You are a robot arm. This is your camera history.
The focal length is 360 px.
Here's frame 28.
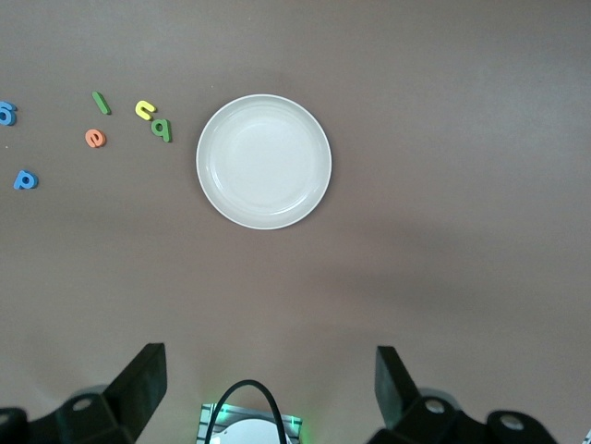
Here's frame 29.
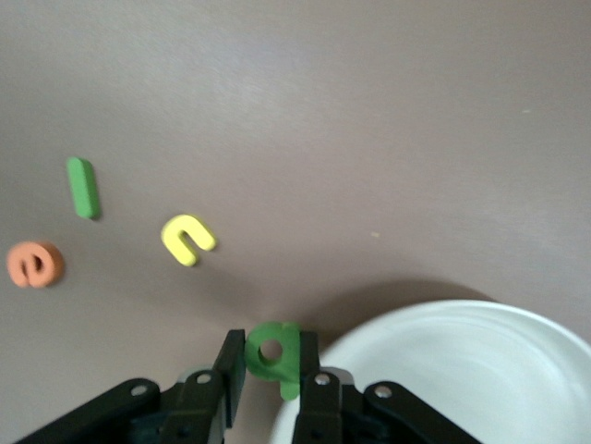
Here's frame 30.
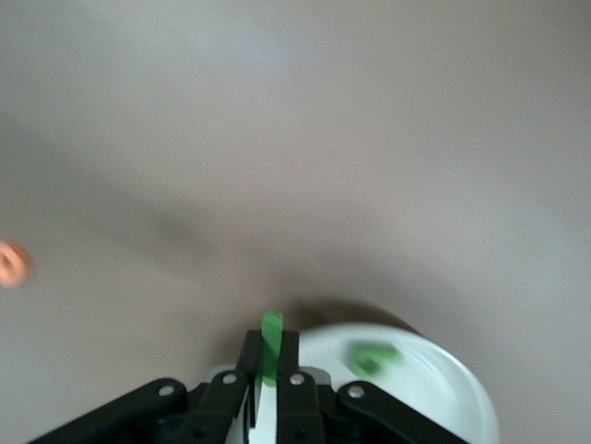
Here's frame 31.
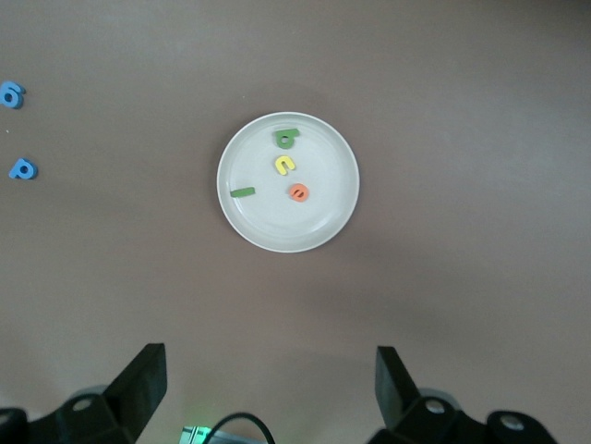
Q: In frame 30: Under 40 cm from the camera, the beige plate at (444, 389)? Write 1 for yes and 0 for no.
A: 1
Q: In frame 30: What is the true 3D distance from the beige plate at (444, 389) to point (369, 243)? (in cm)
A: approx 12.1 cm
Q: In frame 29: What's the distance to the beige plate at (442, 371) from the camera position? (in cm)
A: Its depth is about 20.5 cm.
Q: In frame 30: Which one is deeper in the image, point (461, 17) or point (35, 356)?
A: My answer is point (35, 356).
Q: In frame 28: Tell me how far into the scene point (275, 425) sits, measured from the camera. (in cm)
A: Its depth is about 68.5 cm.
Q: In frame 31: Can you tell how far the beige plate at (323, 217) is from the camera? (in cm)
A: 53.4 cm from the camera.
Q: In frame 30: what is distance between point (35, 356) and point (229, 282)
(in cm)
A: Around 14.1 cm.
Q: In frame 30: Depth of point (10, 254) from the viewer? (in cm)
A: That's 21.3 cm.
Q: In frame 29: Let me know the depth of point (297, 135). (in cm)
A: Approximately 19.6 cm.
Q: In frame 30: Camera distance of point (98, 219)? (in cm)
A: Approximately 21.9 cm.
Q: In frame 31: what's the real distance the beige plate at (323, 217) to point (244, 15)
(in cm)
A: About 29.1 cm, straight-line.
